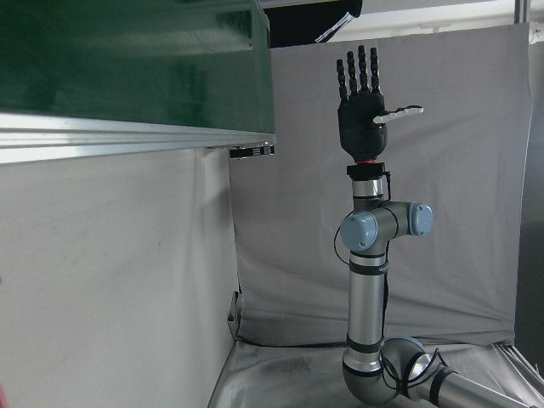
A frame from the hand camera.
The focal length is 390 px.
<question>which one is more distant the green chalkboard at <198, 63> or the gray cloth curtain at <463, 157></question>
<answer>gray cloth curtain</answer>
